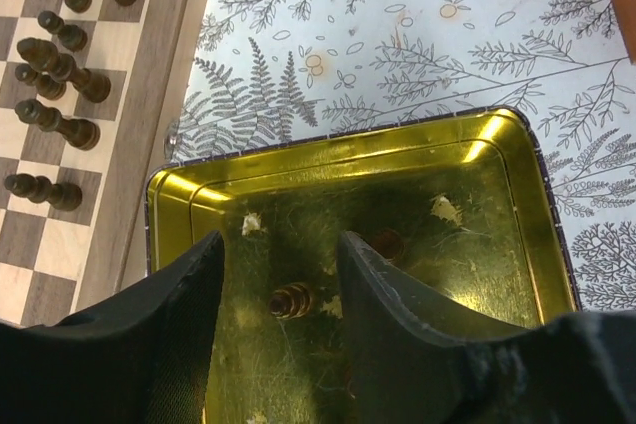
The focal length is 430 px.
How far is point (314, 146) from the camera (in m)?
0.193
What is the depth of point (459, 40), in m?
0.233
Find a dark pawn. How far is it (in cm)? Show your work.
Pixel: (33, 188)
Opposite edges: (4, 181), (81, 201)
Size in the image = √((81 - 4)² + (201 - 181)²) = 80 px
Actual size ≈ 4.2 cm
Distance = focal length × actual size / size in the image = 430 × 4.2 / 80 = 22.6 cm
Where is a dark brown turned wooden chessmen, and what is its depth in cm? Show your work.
Pixel: (80, 131)
Opposite edges: (15, 107), (98, 140)
Size in the image = √((98 - 15)² + (140 - 107)²) = 89 px
Actual size ≈ 4.7 cm
Distance = focal length × actual size / size in the image = 430 × 4.7 / 89 = 22.7 cm
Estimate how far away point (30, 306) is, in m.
0.241
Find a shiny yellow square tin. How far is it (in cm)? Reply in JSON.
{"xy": [430, 184], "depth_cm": 22.0}
